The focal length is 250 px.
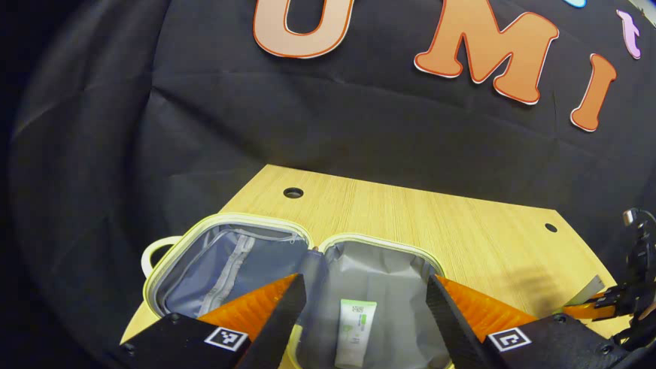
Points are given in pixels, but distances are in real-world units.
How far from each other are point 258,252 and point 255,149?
1.509ft

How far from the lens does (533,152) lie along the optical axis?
53.5 cm

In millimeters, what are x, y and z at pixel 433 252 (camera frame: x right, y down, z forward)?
(235, 180, 489)

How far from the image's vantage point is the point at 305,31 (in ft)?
1.606

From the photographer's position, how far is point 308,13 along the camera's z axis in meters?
0.451

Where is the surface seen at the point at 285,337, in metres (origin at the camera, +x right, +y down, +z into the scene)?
(-0.026, 0.089, 0.100)

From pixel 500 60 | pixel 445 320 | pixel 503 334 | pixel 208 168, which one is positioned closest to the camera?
pixel 503 334

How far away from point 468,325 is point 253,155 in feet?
2.627

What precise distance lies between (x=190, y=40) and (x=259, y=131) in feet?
1.398

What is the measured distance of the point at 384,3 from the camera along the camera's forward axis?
0.395 metres

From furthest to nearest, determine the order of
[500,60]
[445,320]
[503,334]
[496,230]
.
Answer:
[496,230], [500,60], [445,320], [503,334]

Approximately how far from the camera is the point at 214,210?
2.756 feet

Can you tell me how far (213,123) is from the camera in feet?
2.317

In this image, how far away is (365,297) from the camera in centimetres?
36.4

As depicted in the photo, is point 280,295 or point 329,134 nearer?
point 280,295

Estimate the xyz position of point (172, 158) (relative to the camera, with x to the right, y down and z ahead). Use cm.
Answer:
(-55.5, -9.9, 72.0)

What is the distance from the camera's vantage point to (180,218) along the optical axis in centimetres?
80.5

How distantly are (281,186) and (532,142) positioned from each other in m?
0.785

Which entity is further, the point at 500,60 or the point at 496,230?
the point at 496,230

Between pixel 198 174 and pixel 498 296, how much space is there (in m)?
0.957

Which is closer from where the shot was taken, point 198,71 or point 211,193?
point 198,71

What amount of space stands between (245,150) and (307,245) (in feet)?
1.620

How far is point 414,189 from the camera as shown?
2.478 feet
